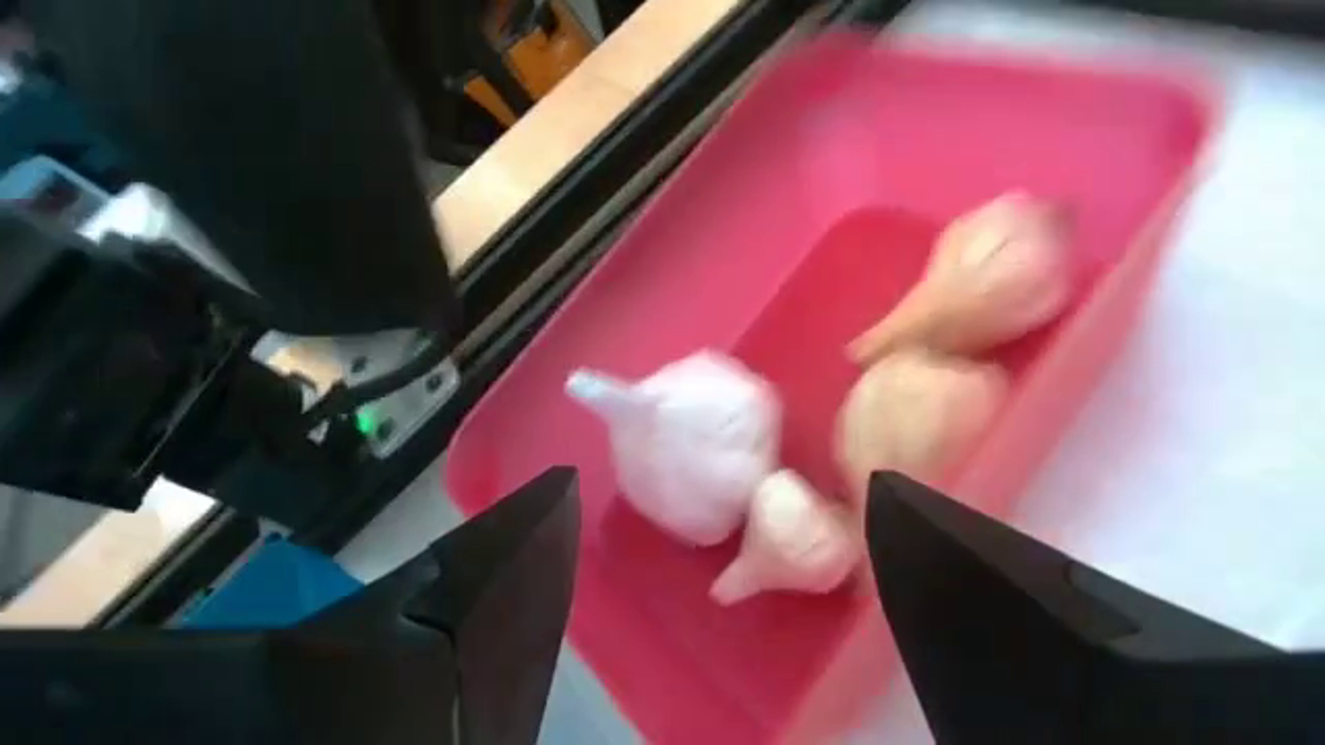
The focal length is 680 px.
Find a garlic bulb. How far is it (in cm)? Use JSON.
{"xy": [990, 290], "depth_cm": 17.7}
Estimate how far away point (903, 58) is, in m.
0.19
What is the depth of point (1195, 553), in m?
0.16
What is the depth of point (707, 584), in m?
0.21
